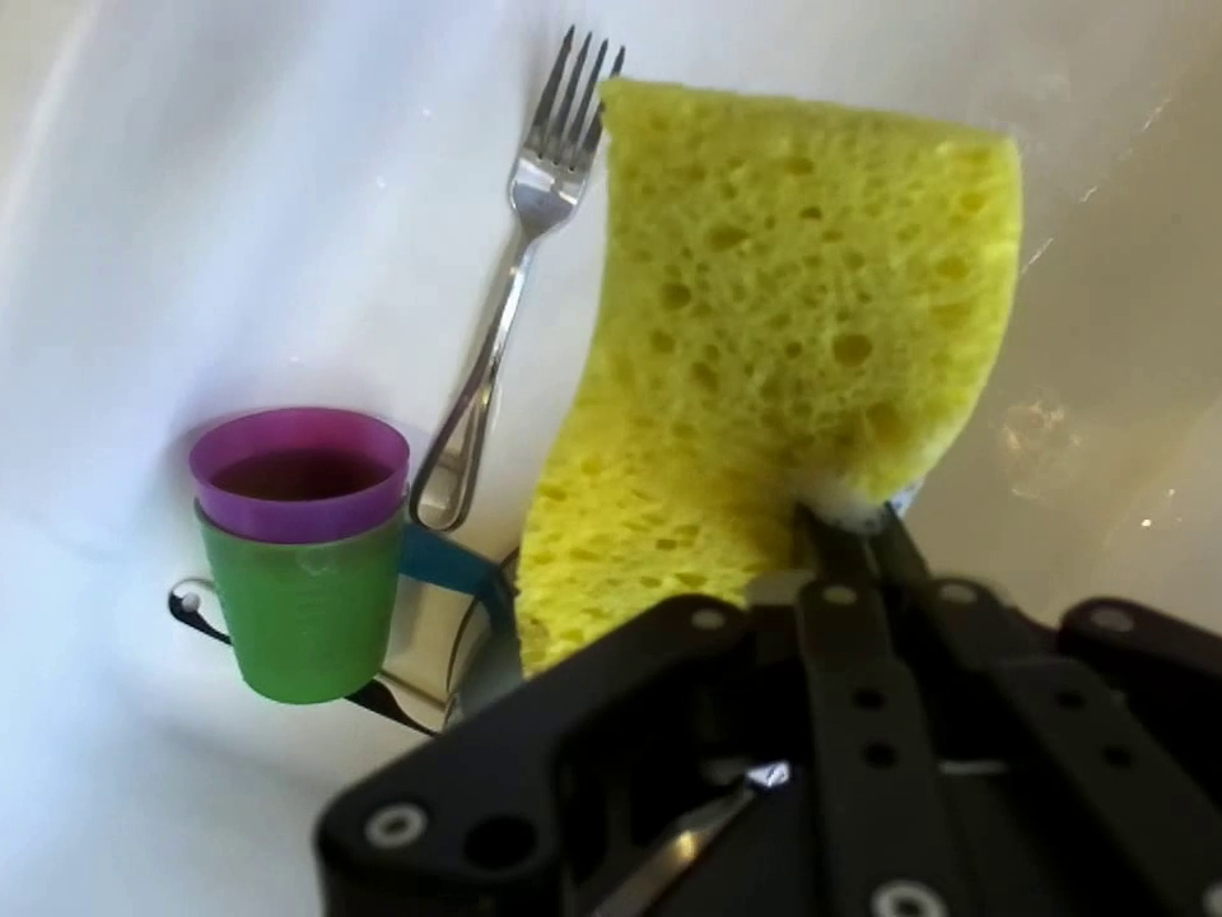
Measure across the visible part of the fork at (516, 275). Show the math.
Physical span ~ 19.8 cm
Endpoints: (432, 529), (585, 70)
Span in pixels = sqrt((585 - 432)**2 + (529 - 70)**2) = 484 px
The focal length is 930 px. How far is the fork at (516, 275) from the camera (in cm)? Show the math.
Distance = focal length * physical span / span in pixels = 930 * 19.8 / 484 = 38.0 cm
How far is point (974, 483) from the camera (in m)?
0.422
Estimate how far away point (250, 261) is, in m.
0.358
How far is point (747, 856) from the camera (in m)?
0.085
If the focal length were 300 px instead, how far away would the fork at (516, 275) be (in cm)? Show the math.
Distance = focal length * physical span / span in pixels = 300 * 19.8 / 484 = 12.3 cm
